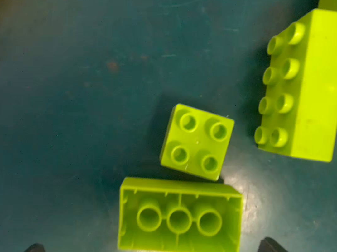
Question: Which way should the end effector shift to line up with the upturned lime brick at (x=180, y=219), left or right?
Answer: Right.

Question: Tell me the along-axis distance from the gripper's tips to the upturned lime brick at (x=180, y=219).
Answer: Approx. 1.6cm.

